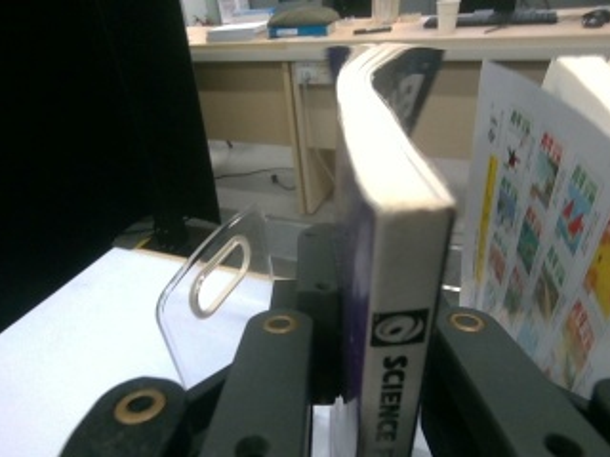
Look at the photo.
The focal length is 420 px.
Query: Tell me the distance from the viewpoint to point (138, 227). I need it in inches. Return JSON.
Result: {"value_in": 67.7}
Query: Tell me the distance from the viewpoint to point (342, 35). I need it in inches. Return JSON.
Result: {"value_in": 59.6}
Query: Tell me the distance from the viewpoint to point (584, 109). I need it in inches. Return JSON.
Result: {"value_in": 6.5}
Query: Tell me the distance from the viewpoint to point (429, 259). I need it in inches. Return JSON.
Result: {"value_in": 1.9}
Query: Tell me the distance from the viewpoint to point (33, 311). I need it in inches. Return JSON.
Result: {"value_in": 19.4}
Query: Tell me the distance from the viewpoint to point (142, 366). I need it in inches. Return JSON.
Result: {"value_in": 16.0}
Query: What's the z-distance of point (307, 107) from the camera (inches)? Return JSON.
Result: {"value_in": 64.3}
